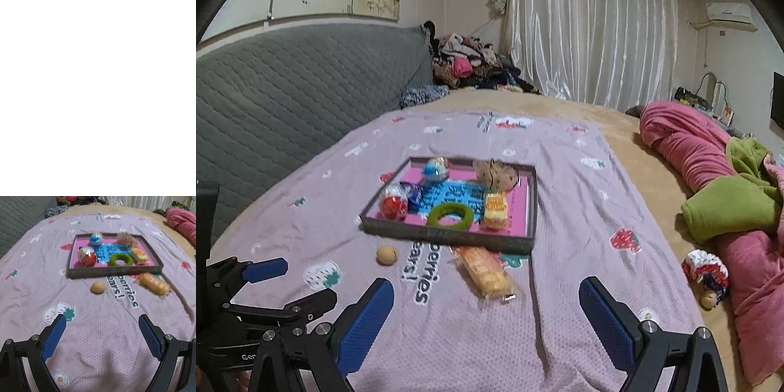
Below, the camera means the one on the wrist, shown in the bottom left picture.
Operator: The blue ball at pixel (x=96, y=238): how wide, in m? No need to be exact.
Robot: About 0.05 m.
Operator: The tan ball at pixel (x=98, y=287): how wide, in m? No need to be exact.
Robot: About 0.04 m.
